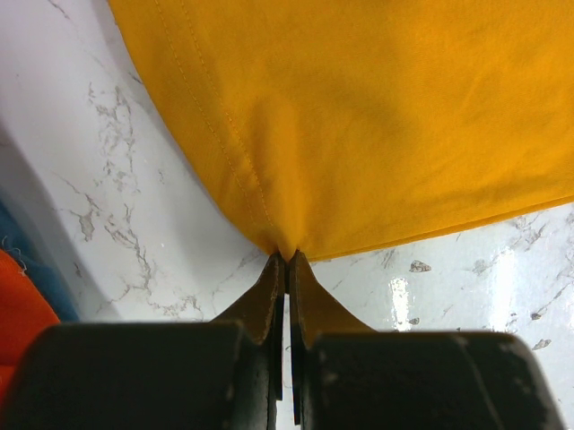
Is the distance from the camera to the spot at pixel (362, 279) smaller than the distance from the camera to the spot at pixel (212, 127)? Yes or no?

No.

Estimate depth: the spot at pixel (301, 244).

14.8 cm.

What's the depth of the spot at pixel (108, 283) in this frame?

14.7 cm.

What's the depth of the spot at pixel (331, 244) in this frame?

14.9 cm.

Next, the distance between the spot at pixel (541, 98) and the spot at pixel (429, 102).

4.5 cm.

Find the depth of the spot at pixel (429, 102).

12.9 cm.

